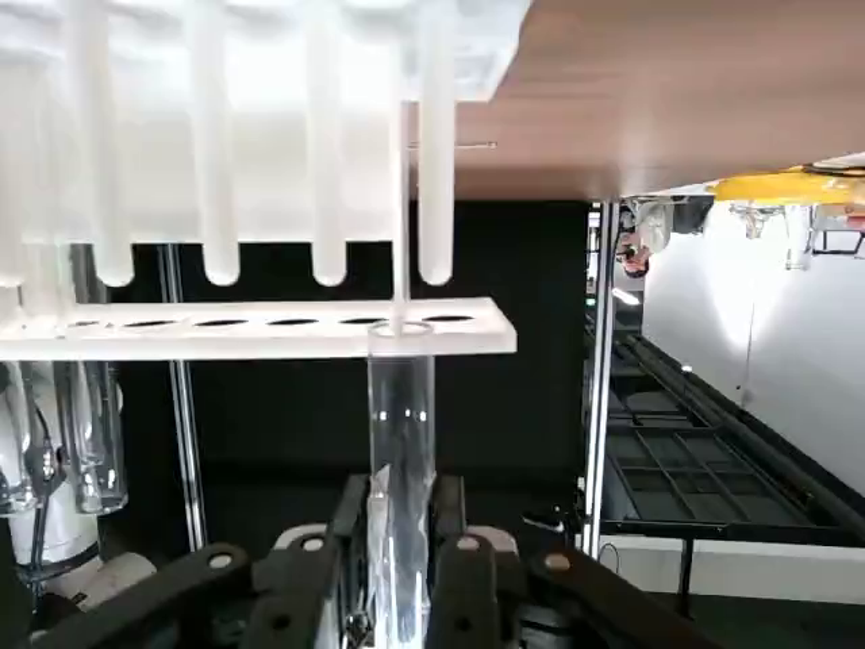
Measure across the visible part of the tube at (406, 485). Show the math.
True size ≈ 1.6 cm
Edges: (371, 485), (431, 485)
Size in pixels = 431 - 371 = 60 px
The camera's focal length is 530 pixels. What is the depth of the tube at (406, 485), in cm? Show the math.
Distance = focal length · true size / size in pixels = 530 · 1.6 / 60 = 14.1 cm
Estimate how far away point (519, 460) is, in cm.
144.9
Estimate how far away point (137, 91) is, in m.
0.169
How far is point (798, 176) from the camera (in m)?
0.650
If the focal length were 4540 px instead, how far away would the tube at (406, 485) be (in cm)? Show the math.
Distance = focal length · true size / size in pixels = 4540 · 1.6 / 60 = 121.1 cm
